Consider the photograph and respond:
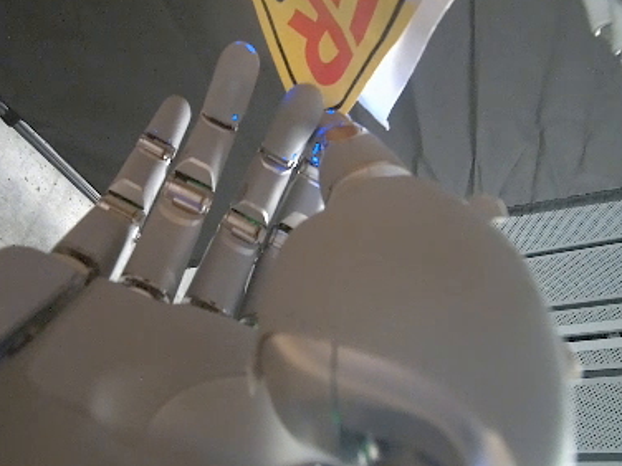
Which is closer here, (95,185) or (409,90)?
(409,90)

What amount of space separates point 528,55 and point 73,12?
2.174 feet

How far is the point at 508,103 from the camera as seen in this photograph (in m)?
0.653

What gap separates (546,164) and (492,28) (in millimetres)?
292

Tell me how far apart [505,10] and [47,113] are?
2.446 feet

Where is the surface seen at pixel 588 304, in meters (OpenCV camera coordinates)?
(0.711, 0.174, 1.173)

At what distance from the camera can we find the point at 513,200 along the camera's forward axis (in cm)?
82.2

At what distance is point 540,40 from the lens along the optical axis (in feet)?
1.906

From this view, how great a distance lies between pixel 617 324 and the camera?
4.043ft

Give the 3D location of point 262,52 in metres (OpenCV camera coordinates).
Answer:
(-0.076, -0.256, 0.551)

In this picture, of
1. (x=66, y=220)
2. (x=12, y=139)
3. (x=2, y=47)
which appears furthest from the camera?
(x=66, y=220)

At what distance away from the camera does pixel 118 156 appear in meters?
0.686

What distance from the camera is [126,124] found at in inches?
24.79

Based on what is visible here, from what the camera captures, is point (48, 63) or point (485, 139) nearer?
point (48, 63)

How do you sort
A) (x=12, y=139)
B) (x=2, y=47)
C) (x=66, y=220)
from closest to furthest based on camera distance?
(x=2, y=47)
(x=12, y=139)
(x=66, y=220)

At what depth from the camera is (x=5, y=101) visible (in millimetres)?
572

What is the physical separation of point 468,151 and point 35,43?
75.5 centimetres

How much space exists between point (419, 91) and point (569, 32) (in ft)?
0.611

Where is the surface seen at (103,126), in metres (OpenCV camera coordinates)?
(-0.394, -0.188, 0.629)

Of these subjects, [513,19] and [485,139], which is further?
[485,139]

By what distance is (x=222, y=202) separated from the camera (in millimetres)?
797

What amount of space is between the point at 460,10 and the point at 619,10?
430mm

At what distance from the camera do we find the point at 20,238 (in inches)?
25.75
